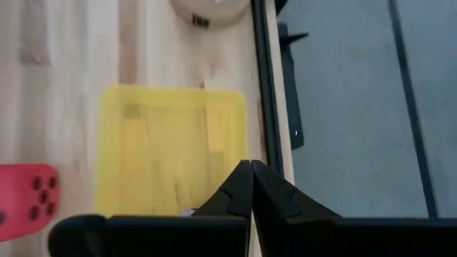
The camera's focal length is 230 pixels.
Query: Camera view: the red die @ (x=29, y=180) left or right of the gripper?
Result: left
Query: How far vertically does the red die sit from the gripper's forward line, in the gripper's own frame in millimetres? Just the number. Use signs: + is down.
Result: +86
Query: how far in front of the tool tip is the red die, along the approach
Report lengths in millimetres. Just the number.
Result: 120
